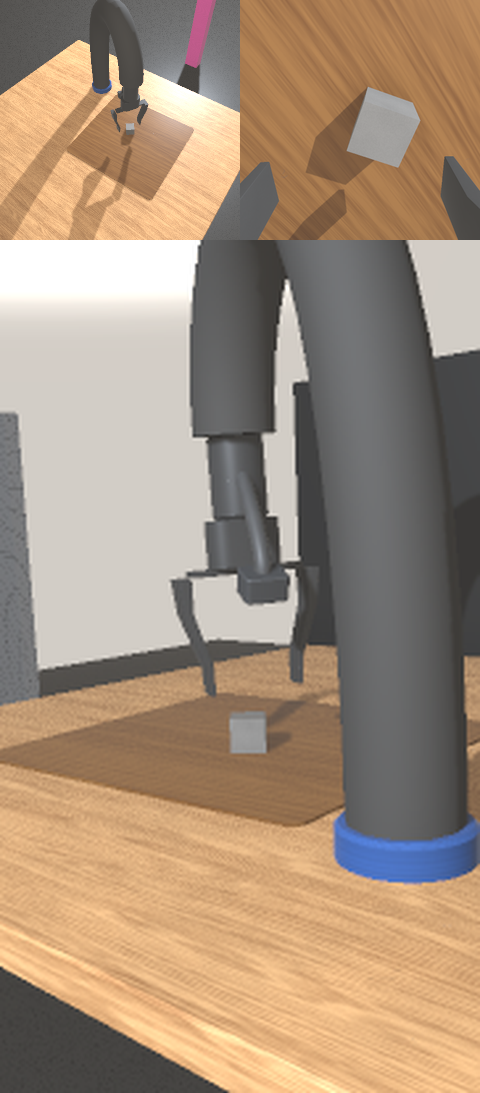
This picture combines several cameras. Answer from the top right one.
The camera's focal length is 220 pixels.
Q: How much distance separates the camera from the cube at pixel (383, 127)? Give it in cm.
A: About 12 cm.
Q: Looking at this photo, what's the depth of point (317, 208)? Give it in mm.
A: About 188 mm.
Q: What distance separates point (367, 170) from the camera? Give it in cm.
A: About 17 cm.
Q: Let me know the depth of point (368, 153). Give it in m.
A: About 0.13 m.
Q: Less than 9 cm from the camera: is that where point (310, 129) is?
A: Nope.
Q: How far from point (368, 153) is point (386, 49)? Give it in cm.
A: About 6 cm.
